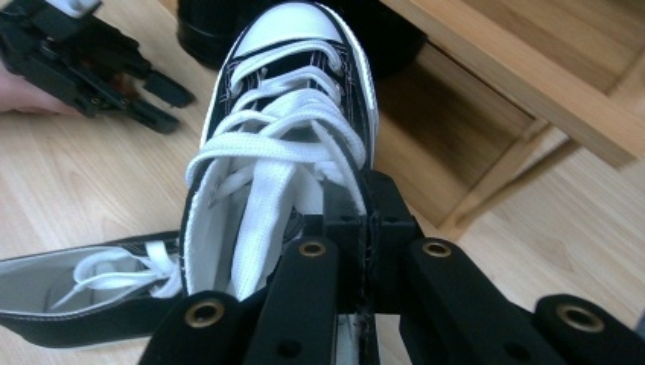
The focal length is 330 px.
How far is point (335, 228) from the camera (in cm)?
8.0
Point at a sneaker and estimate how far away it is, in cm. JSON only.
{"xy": [88, 295], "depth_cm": 21.3}
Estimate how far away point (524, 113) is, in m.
0.369
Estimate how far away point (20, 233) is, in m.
0.274
